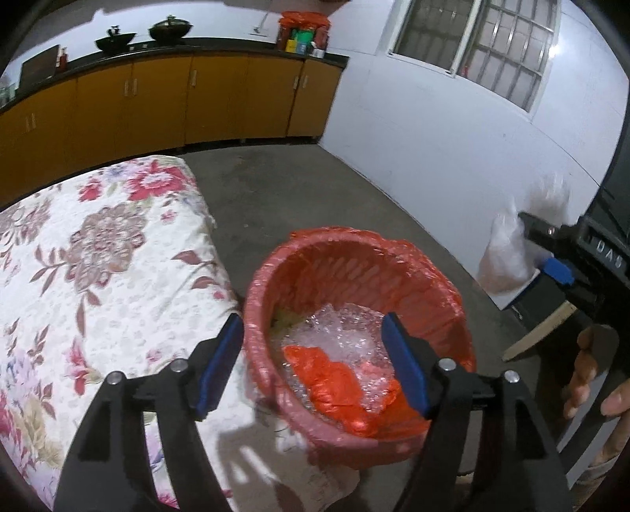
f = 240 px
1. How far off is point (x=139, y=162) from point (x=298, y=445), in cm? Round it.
approx. 48 centimetres
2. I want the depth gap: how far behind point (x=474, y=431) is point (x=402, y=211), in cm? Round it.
approx. 97 centimetres
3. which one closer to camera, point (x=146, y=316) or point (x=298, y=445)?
point (x=298, y=445)
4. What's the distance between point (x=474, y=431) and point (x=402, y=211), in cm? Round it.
approx. 137 centimetres
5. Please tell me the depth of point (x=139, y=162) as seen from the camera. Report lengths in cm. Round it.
approx. 33 centimetres
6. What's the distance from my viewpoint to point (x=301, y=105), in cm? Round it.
approx. 163 centimetres
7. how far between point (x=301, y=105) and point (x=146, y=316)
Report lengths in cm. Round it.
approx. 191 centimetres
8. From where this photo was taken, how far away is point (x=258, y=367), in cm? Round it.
approx. 18 centimetres
